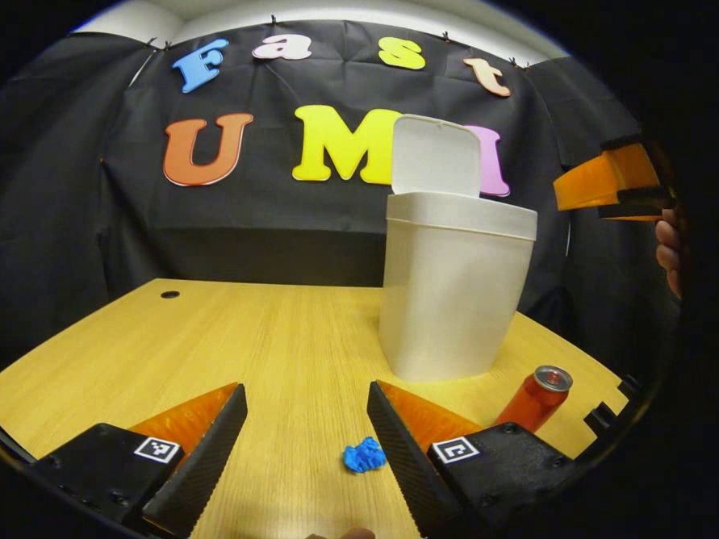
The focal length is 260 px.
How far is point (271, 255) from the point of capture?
65.9cm

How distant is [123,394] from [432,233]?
0.411m

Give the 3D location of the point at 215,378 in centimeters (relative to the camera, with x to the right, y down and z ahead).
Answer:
(-17.1, 15.4, 25.4)

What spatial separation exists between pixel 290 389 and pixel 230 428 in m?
0.189

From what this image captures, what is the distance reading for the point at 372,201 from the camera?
2.287ft

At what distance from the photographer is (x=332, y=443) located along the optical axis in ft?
0.630

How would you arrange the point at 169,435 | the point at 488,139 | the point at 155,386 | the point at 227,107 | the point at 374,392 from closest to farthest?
the point at 169,435, the point at 374,392, the point at 155,386, the point at 227,107, the point at 488,139

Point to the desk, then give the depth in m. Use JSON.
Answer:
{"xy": [251, 341], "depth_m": 0.359}

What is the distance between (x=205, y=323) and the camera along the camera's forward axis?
1.269ft

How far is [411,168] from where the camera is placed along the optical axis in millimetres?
411

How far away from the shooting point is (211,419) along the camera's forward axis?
0.084 meters

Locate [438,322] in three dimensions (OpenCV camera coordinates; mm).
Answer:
(94, 68, 286)

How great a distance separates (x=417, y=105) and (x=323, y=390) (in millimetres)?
923

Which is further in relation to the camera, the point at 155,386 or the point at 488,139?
the point at 488,139

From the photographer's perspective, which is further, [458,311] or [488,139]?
[488,139]

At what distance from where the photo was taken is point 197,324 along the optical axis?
376mm

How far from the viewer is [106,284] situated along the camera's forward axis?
1.847 feet

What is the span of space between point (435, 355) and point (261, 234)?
547 mm

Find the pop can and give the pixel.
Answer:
(536, 399)

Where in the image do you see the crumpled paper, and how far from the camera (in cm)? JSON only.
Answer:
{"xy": [364, 455], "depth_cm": 16.8}
